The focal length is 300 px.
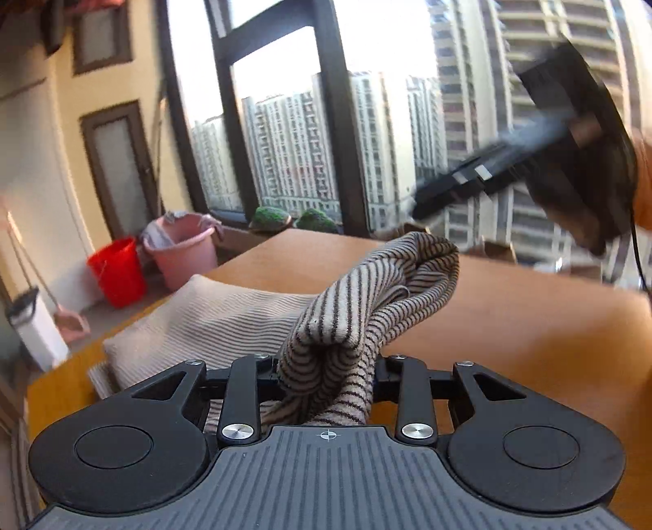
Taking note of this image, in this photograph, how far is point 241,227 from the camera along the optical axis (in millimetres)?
1605

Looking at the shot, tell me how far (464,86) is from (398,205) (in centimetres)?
48.2

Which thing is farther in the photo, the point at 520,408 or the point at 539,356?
the point at 539,356

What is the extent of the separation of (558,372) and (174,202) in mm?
2129

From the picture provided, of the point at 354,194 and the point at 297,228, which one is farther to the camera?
the point at 297,228

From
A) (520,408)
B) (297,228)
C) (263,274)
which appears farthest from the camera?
(297,228)

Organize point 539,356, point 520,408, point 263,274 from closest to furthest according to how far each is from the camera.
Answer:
point 520,408, point 539,356, point 263,274

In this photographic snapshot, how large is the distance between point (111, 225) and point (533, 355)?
6.814 feet

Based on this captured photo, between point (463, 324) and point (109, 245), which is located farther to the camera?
point (109, 245)

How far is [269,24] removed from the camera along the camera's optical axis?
0.89 metres

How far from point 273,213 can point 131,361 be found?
4.078 feet

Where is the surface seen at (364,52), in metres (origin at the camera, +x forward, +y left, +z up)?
(0.815, -0.127, 0.724)

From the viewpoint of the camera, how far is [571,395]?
0.15 m

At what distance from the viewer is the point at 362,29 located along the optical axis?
77.1cm

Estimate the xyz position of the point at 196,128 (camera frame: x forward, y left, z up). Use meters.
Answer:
(1.690, 0.847, 0.921)

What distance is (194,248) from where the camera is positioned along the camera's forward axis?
141.3 centimetres

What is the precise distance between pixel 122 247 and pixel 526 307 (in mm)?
1927

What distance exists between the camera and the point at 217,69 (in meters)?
1.20

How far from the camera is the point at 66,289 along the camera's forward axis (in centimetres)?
133.0

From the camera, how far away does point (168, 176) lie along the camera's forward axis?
5.781ft

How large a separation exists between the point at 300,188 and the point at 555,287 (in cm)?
116.0

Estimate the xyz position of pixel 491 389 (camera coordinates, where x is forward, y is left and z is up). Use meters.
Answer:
(0.078, -0.051, -0.037)

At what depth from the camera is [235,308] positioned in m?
0.25
